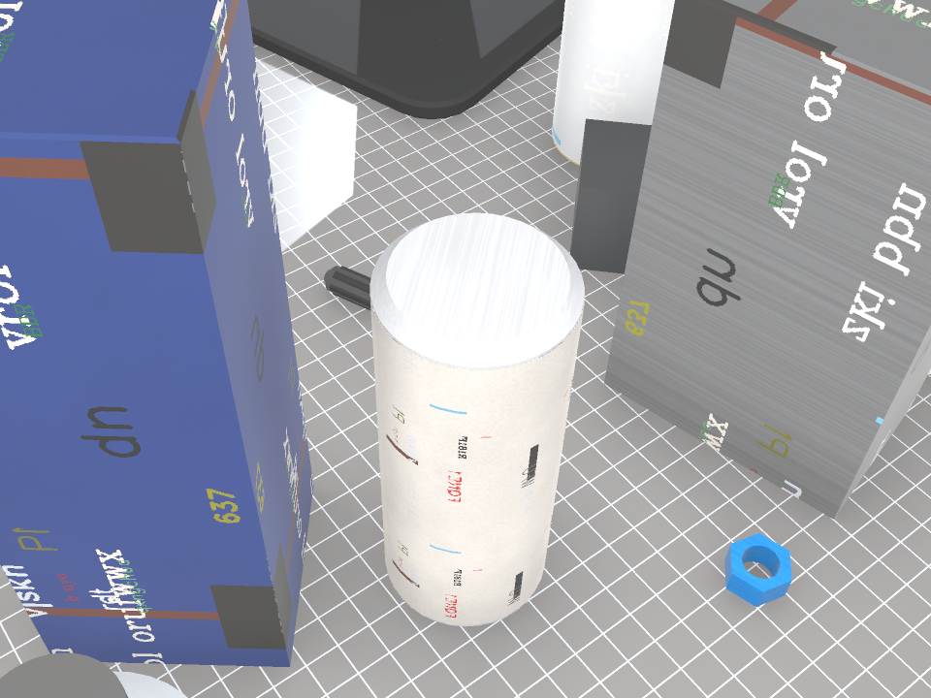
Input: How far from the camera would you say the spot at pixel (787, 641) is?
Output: approx. 354 mm
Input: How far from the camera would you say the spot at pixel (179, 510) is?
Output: approx. 278 mm
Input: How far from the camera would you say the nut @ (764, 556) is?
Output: approx. 369 mm
